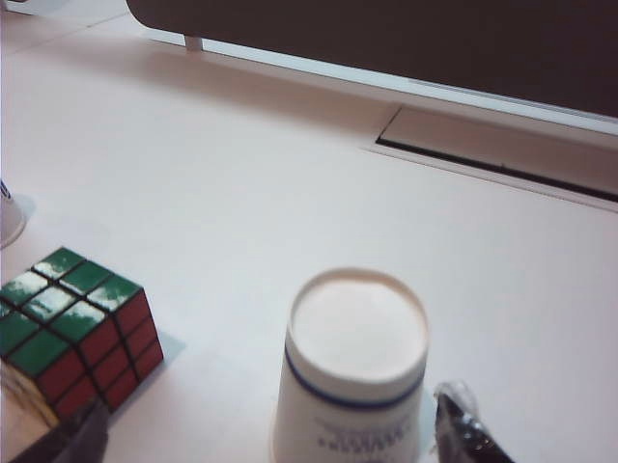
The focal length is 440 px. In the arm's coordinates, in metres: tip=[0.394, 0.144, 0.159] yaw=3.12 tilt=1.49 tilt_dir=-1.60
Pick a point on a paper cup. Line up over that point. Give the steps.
Paper cup: at (357, 338)
Spot straight below the gripper: below the image
Offset right in the image ≈ 0.025 m
Offset up in the image ≈ 0.050 m
Image right, in the arm's axes = (cos(yaw), sin(yaw)) = (cos(3.12), sin(3.12)) = (-1.000, 0.022)
Image up, in the arm's axes = (-sin(yaw), cos(yaw)) = (-0.022, -1.000)
Move = offset right × image right + offset up × image up = 0.025 × (-1.000, 0.022) + 0.050 × (-0.022, -1.000) = (-0.026, -0.049) m
New position = tip + move = (0.394, 0.144) + (-0.026, -0.049) = (0.368, 0.095) m
Distance to move = √((-0.026)² + (-0.049)²) = 0.055 m
Already lined up (within 0.02 m)? 0.055 ≥ 0.02, so no
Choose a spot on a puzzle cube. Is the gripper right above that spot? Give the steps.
Puzzle cube: at (80, 340)
Spot straight below the gripper: below the image
Offset right in the image ≈ -0.088 m
Offset up in the image ≈ 0.065 m
Image right, in the arm's axes = (cos(yaw), sin(yaw)) = (cos(3.12), sin(3.12)) = (-1.000, 0.022)
Image up, in the arm's axes = (-sin(yaw), cos(yaw)) = (-0.022, -1.000)
Move = offset right × image right + offset up × image up = -0.088 × (-1.000, 0.022) + 0.065 × (-0.022, -1.000) = (0.087, -0.067) m
New position = tip + move = (0.394, 0.144) + (0.087, -0.067) = (0.481, 0.077) m
Distance to move = √(0.087² + (-0.067)²) = 0.110 m
Lined up (within 0.02 m)? 0.110 ≥ 0.02, so no
